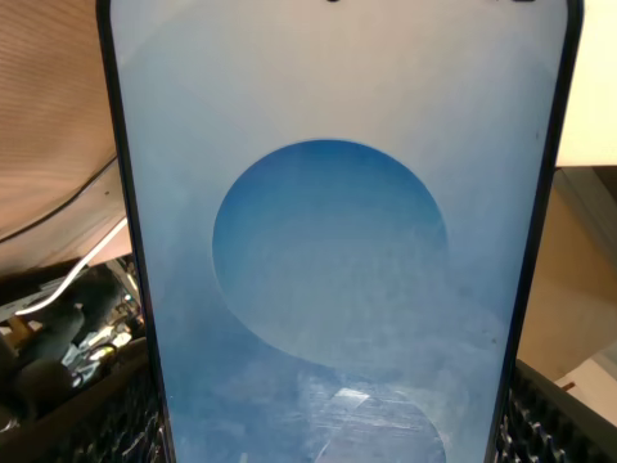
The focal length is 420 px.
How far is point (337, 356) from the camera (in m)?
0.082
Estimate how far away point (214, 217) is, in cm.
7.2
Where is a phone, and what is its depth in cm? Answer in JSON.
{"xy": [330, 257], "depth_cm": 7.4}
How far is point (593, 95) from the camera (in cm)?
56.3
